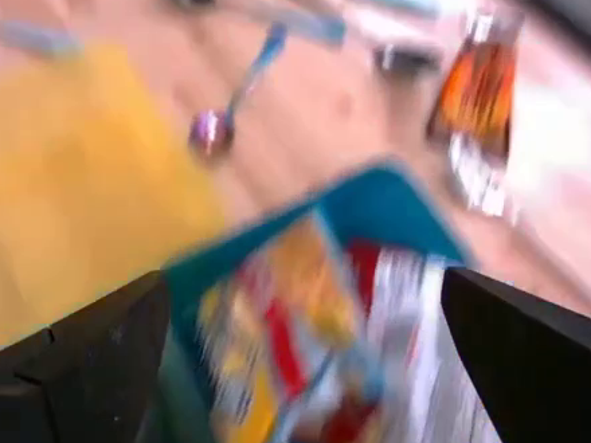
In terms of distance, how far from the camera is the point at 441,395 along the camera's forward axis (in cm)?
22.2

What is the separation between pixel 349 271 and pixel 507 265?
0.161m

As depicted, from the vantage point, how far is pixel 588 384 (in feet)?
0.234

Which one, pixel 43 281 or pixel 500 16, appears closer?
pixel 43 281

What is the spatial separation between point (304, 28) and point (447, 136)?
18.1cm

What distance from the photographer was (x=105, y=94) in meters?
0.382

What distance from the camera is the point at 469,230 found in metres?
0.370

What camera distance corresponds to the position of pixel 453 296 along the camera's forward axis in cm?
11.5

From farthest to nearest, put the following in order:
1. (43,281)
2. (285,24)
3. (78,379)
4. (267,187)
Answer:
(285,24) → (267,187) → (43,281) → (78,379)

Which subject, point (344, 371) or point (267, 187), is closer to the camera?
point (344, 371)

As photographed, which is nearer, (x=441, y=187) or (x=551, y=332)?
(x=551, y=332)

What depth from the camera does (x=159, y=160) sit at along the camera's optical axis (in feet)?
1.183

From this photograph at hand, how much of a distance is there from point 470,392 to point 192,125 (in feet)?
0.956

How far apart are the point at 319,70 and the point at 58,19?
0.258 meters

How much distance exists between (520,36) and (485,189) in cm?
21.8

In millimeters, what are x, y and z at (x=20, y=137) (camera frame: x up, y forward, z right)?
(70, 353, -229)

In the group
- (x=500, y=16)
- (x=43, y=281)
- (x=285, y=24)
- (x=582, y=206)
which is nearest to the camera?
(x=43, y=281)

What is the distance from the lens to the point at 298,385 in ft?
0.692

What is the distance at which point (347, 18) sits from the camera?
0.460 meters

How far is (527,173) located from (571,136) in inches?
2.87

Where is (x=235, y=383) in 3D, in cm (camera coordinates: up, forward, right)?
(-8.2, 22.0, -3.0)

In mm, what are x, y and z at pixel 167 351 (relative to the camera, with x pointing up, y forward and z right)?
(-72, 241, -72)

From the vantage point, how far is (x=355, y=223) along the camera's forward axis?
319 mm
